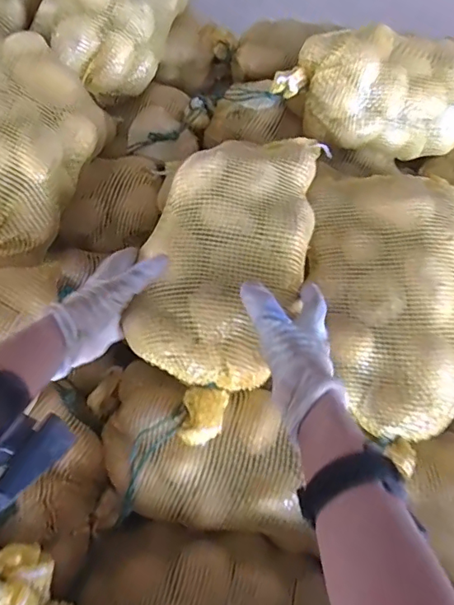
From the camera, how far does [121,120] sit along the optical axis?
748mm

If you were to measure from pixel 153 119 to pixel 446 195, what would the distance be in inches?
16.86

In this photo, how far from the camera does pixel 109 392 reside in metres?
0.600

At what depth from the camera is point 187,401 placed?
1.682ft

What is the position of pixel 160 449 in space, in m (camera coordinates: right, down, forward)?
(-0.069, 0.152, 0.516)

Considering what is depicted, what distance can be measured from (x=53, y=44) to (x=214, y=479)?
0.599m

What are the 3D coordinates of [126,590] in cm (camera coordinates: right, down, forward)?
(-10.7, 30.7, 53.9)

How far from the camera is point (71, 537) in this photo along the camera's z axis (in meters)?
0.555

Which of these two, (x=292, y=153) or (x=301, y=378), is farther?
(x=292, y=153)

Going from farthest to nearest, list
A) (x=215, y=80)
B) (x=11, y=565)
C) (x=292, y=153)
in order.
(x=215, y=80), (x=292, y=153), (x=11, y=565)

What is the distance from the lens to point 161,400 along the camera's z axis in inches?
21.72

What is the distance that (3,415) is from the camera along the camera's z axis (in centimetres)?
35.1

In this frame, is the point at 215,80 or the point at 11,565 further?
the point at 215,80

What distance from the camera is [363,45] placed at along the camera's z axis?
0.632 metres

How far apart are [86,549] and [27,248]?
0.347m

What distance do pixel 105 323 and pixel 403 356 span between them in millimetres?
311

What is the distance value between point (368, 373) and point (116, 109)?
0.540 meters

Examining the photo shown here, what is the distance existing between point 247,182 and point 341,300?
17.1cm

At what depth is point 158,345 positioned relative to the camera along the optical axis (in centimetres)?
49.9

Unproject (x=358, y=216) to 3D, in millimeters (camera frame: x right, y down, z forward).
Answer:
(157, -103, 585)

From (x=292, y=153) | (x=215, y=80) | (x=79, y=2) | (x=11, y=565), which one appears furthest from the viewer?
(x=215, y=80)

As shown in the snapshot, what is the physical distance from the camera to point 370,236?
572 millimetres
